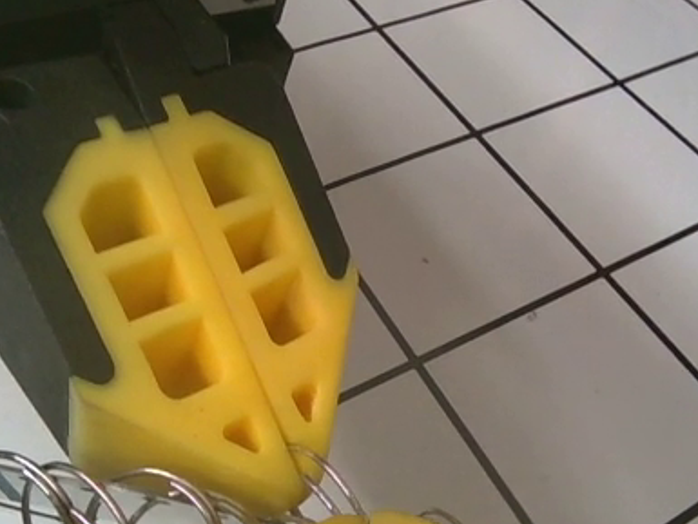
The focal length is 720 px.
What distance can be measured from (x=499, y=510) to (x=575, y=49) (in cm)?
28.5

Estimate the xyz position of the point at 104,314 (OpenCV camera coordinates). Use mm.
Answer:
(-34, 7, 99)

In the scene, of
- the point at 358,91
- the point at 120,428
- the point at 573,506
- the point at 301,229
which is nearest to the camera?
the point at 120,428

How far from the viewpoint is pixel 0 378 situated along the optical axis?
268 mm

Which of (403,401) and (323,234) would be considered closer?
(323,234)

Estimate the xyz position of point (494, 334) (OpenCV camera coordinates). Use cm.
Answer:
(6.0, 3.0, 29.5)

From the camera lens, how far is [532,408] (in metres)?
0.28

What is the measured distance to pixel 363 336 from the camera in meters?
0.29

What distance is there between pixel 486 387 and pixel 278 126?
0.604 ft

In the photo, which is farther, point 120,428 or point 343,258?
point 343,258

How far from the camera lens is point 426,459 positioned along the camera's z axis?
10.24 inches

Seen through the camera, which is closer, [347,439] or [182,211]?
[182,211]

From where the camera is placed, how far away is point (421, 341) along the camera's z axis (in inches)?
11.46

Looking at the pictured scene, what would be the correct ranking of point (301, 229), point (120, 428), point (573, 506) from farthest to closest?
point (573, 506) → point (301, 229) → point (120, 428)

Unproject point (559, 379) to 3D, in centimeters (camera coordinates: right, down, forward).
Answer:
(8.4, 4.7, 28.4)

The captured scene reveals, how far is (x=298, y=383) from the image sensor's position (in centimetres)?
11.2

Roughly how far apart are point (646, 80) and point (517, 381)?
22.1 centimetres

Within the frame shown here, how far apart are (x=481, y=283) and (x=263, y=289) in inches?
8.25

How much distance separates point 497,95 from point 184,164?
1.010ft

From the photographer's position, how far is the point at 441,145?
36.3cm

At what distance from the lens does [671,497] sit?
256mm

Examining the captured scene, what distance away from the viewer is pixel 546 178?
35.4cm
